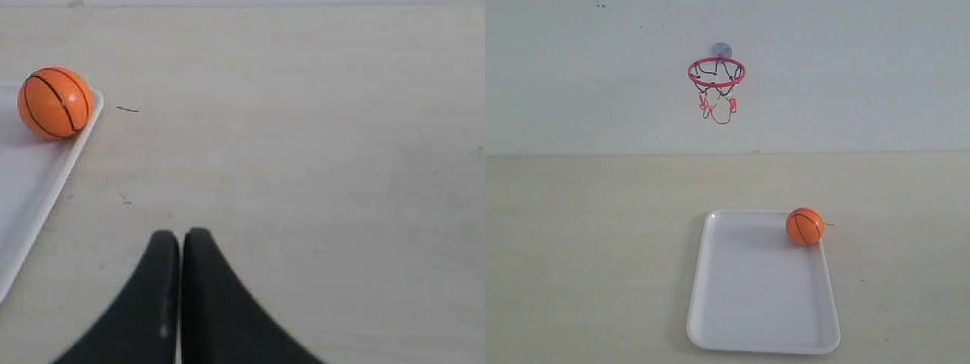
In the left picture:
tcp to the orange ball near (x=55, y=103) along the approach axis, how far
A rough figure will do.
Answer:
About 0.29 m.
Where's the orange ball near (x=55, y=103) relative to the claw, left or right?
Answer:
Left.
